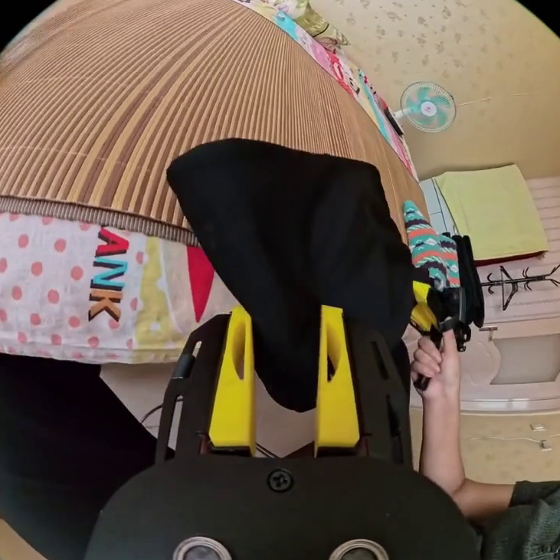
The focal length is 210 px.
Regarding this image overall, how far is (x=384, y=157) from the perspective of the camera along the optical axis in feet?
2.561

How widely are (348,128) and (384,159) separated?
0.309 metres

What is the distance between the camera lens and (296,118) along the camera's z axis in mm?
370

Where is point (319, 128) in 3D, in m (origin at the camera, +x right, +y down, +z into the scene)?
(0.082, -0.348, 0.424)

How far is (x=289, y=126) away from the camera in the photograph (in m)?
0.348

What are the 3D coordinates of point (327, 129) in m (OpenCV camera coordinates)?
(0.108, -0.370, 0.453)

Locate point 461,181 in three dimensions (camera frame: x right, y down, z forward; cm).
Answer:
(211.8, -128.1, 187.8)

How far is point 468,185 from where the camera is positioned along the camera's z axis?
5.975ft

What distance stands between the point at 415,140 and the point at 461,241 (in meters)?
1.663

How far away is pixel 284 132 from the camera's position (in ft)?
1.095

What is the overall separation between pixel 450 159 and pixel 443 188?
0.382 m

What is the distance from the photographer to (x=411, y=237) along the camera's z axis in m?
0.730

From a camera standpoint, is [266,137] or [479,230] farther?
[479,230]

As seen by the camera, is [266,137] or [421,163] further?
[421,163]

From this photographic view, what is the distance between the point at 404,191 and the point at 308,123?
0.729m

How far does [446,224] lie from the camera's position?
1.982 meters

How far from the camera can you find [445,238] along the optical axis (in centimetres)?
81.4

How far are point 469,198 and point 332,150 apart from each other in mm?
2567

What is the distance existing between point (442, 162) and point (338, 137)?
2.480 m

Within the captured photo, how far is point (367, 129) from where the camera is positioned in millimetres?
727
